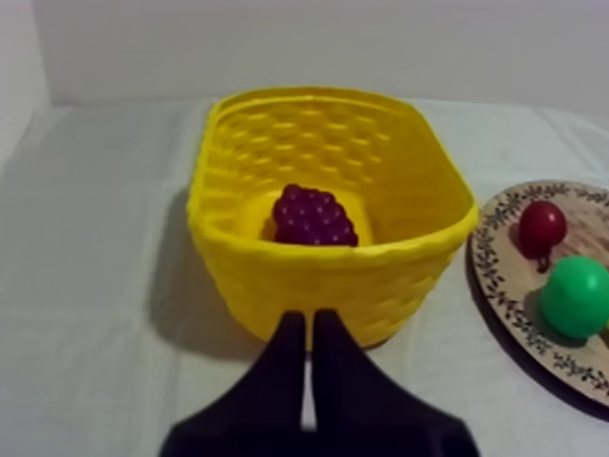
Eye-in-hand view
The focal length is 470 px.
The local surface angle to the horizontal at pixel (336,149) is 80 degrees.
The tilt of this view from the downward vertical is 50 degrees.
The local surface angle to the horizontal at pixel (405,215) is 73 degrees.
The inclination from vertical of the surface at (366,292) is 6 degrees.
